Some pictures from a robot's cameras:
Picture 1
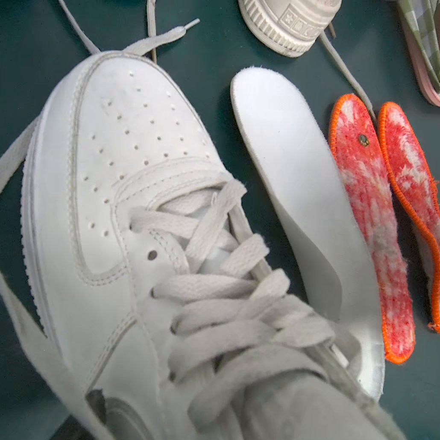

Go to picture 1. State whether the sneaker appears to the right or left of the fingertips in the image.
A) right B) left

B)

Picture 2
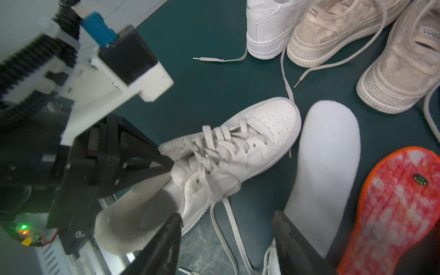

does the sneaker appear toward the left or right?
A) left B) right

B)

